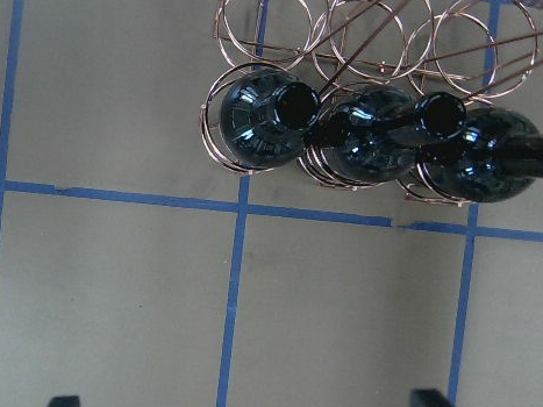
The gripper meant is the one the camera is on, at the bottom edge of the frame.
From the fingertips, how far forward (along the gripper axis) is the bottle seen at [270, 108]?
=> 14.5 cm
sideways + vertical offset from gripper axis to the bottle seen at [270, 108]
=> 2.5 cm to the right, 10.0 cm up
